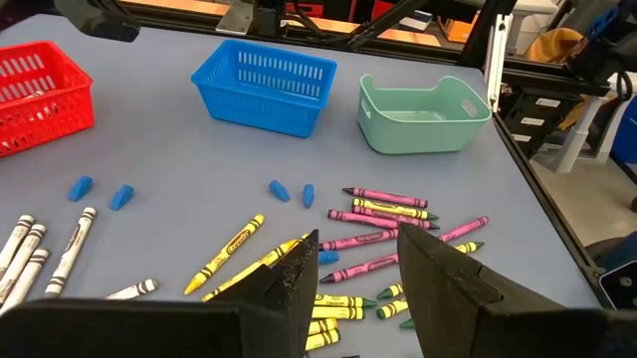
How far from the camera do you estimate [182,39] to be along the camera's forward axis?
1.693ft

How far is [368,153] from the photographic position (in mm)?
393

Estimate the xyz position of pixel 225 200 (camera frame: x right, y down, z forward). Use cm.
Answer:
(-9.4, 1.8, 31.5)

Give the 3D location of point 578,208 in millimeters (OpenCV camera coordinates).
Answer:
(1158, 118, 1434)

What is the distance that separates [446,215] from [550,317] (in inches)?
12.56

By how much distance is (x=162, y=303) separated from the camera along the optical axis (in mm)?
35

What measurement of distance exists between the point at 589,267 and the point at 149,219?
0.43m

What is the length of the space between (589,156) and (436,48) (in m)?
0.88

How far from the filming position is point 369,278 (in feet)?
0.92

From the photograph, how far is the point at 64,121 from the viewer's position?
329 millimetres

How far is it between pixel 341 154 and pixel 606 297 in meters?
0.29

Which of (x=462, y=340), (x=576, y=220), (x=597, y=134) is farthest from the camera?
(x=576, y=220)

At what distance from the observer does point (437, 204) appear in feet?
1.16

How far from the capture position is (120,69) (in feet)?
1.44

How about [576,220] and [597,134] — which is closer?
[597,134]

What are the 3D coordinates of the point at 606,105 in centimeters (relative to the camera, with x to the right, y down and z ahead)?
(90.7, -24.3, 101.4)

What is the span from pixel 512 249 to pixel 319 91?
0.980 ft

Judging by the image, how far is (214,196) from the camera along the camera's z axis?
31.6 centimetres

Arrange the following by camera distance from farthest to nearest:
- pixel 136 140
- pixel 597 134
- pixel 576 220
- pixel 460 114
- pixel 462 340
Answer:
pixel 576 220 > pixel 597 134 > pixel 460 114 > pixel 136 140 > pixel 462 340

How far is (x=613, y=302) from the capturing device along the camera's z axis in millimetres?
283

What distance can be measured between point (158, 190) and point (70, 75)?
0.18 m

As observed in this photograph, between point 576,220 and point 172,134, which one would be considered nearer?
point 172,134
